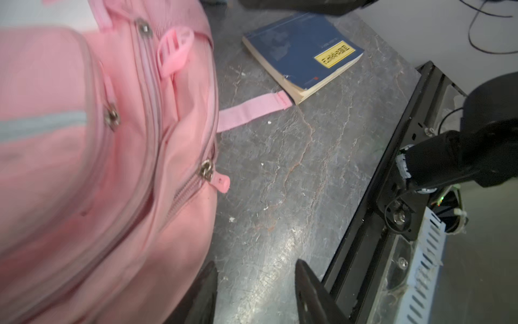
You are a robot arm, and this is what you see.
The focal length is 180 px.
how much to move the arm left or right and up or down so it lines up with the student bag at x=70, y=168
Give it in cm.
10.4 to the left; 4.0 up
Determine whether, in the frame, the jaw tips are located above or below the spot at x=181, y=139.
below
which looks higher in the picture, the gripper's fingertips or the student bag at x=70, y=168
the student bag at x=70, y=168
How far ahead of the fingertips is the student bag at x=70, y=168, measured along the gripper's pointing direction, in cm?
3.0
